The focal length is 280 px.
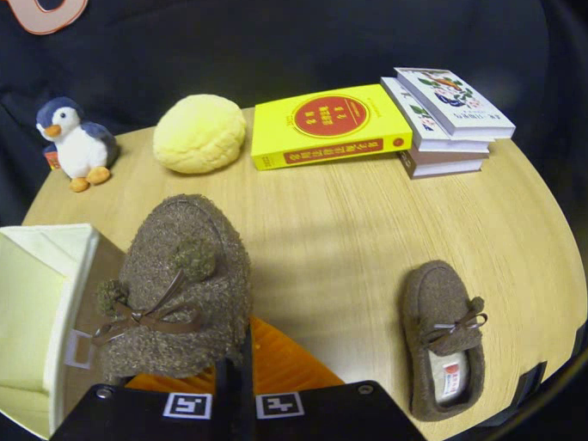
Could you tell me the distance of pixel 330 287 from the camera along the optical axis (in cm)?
34.9

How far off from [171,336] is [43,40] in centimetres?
90.6

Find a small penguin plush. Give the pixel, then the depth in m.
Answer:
(76, 141), 0.419 m

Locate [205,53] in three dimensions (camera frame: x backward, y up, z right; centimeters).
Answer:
(-52.5, 44.6, -18.5)

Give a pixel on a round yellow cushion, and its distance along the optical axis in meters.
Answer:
(199, 134), 0.407 meters

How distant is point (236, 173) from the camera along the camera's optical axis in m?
0.47

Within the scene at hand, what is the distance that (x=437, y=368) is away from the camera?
21.3 cm

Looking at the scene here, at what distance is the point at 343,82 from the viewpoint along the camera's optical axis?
61.1cm

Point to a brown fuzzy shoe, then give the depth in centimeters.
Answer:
(180, 289), 11.1 centimeters

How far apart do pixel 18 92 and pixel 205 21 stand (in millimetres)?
695

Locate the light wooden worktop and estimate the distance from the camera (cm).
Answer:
[348, 229], 39.5 cm

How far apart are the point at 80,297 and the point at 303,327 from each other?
247mm

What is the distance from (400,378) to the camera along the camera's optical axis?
0.881 ft

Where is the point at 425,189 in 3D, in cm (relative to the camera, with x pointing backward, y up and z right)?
(-42.4, 5.3, 21.5)

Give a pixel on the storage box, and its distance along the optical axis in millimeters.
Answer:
(21, 314), 226 millimeters

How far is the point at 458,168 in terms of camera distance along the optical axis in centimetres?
43.0

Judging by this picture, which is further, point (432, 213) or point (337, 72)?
point (337, 72)

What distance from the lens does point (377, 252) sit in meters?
0.37

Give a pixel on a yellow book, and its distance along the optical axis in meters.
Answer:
(327, 125), 0.456 meters

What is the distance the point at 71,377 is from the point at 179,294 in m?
0.17

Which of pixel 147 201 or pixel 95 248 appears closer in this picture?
pixel 95 248

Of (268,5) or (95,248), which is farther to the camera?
(268,5)

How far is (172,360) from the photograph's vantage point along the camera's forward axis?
0.285ft
